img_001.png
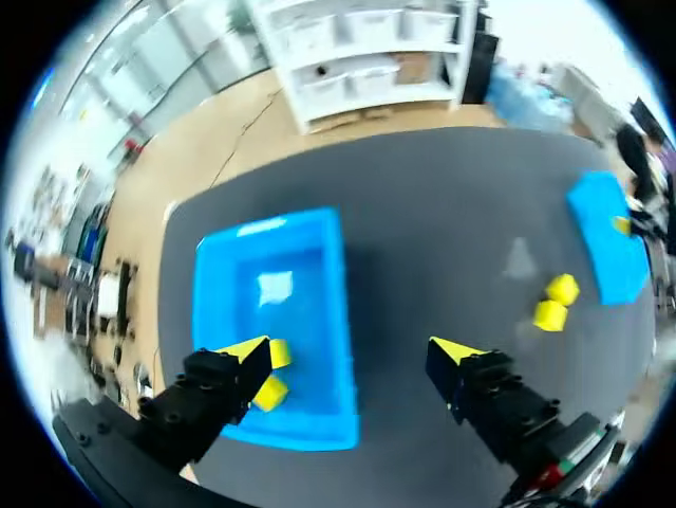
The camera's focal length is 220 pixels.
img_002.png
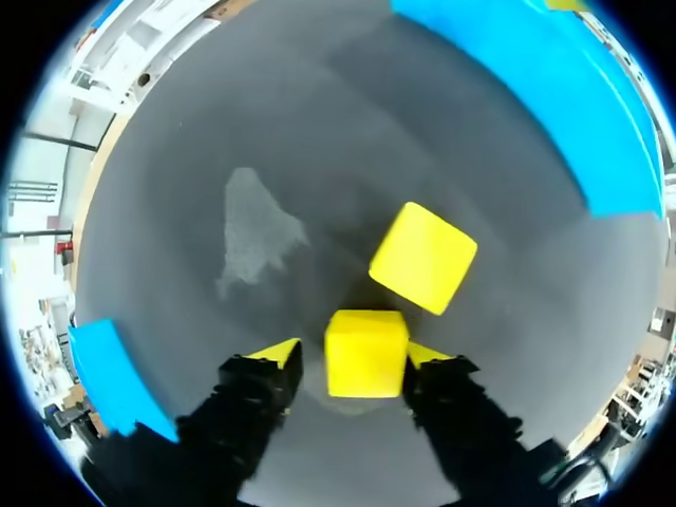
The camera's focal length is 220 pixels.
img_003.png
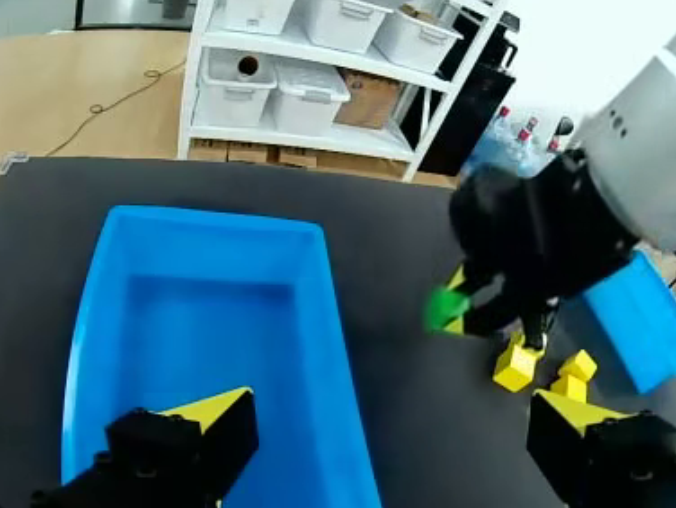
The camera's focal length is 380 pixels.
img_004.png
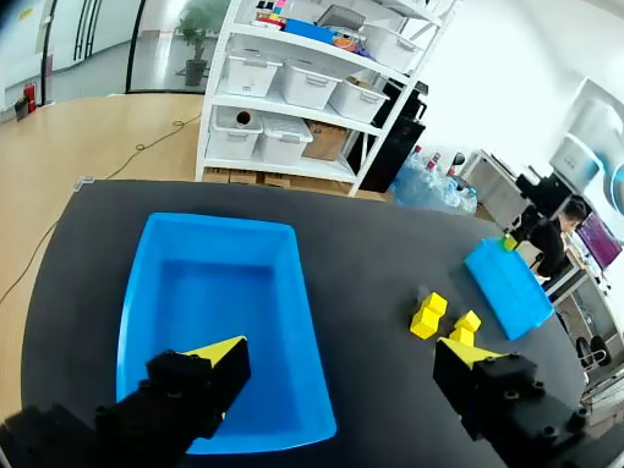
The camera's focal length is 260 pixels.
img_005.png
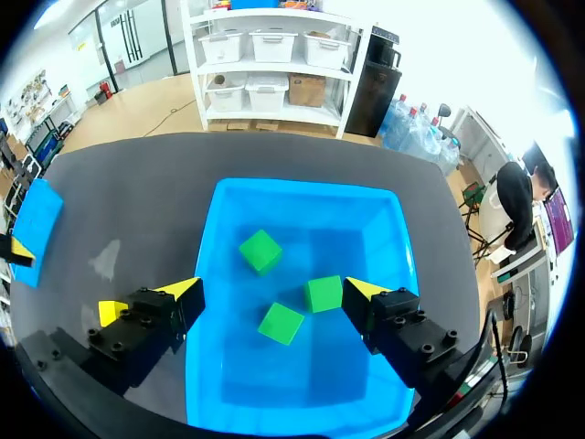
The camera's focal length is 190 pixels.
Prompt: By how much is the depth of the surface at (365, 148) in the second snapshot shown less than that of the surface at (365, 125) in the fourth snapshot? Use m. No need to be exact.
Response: 1.39 metres.

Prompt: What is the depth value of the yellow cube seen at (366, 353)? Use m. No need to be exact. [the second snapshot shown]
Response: 0.08 metres.

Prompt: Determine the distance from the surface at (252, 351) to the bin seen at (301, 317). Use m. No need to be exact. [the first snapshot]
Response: 0.17 metres.

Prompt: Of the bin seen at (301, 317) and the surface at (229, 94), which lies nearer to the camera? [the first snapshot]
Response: The bin seen at (301, 317).

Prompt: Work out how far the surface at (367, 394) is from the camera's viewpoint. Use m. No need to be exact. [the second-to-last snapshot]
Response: 0.25 metres.

